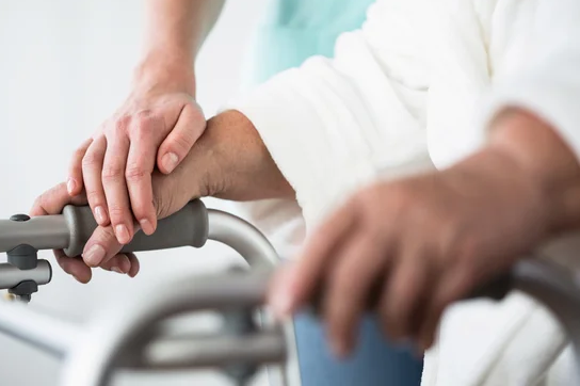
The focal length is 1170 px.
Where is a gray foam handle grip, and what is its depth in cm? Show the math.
Position in the image: (161, 238)
Edge pixels: (69, 231), (208, 228)
Size in pixels = √((208 − 69)² + (231 − 228)²) = 139 px
Actual size ≈ 11.5 cm
Distance from the camera = focal length × actual size ÷ size in pixels = 1170 × 11.5 ÷ 139 = 96.8 cm
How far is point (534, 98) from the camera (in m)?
0.64
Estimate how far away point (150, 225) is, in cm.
94.1
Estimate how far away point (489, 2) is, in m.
0.96
